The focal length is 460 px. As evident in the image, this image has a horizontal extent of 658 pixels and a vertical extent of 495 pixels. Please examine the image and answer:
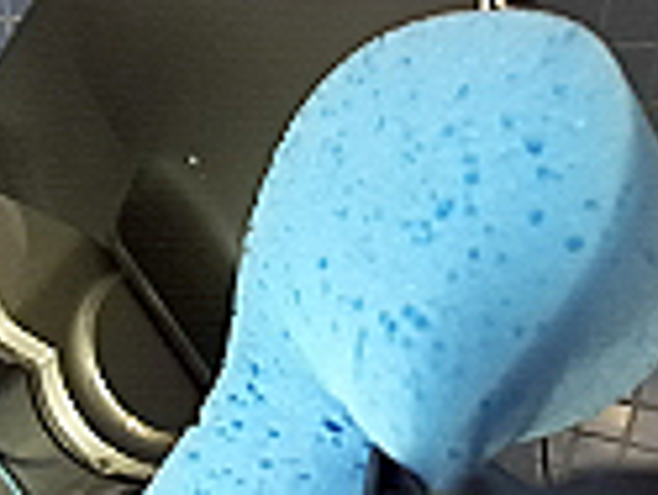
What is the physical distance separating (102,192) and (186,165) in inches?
4.17

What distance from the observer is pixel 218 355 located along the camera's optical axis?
25.7cm

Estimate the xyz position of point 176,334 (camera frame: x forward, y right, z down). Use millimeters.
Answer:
(254, -84, 48)

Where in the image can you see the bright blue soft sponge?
(471, 239)

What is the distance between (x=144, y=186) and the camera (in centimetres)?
28.1

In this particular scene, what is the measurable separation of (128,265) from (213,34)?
0.14 m

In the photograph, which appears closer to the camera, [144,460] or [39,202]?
[144,460]

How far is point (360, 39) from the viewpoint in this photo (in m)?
0.22

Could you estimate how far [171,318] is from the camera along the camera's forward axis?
0.835 feet

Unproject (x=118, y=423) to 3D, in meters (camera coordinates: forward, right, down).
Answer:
(0.221, -0.101, 0.085)

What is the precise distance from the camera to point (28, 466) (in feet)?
0.80

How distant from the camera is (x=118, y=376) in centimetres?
23.1

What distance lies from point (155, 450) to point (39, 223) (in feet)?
0.46

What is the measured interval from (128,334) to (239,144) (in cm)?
12.0

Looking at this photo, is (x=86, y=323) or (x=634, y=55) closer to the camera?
(x=86, y=323)

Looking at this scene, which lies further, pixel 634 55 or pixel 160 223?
pixel 634 55

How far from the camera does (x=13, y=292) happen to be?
0.743 ft

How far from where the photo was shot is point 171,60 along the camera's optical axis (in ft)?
0.89
